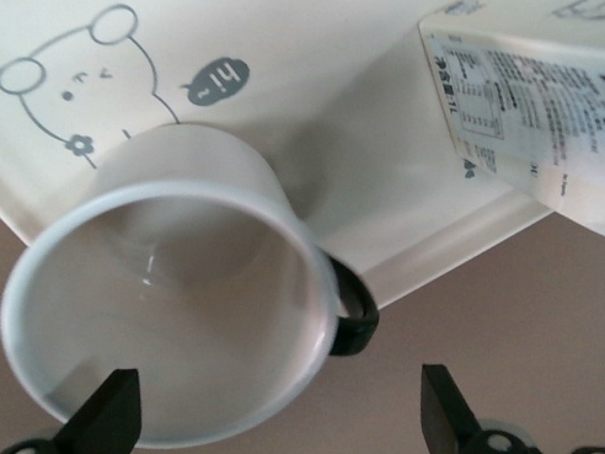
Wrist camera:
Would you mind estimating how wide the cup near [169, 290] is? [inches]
3.8
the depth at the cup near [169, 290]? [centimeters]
22.4
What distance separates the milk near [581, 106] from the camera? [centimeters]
14.3
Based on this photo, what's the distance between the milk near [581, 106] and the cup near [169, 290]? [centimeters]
18.4
